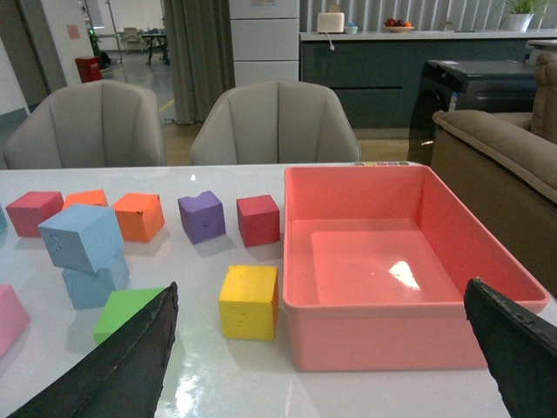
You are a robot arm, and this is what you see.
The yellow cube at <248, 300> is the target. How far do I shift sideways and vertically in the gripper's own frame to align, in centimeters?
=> The gripper should go 4.2 centimeters left and 19.9 centimeters down.
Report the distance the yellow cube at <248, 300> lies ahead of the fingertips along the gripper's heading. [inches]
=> 7.9 inches ahead.
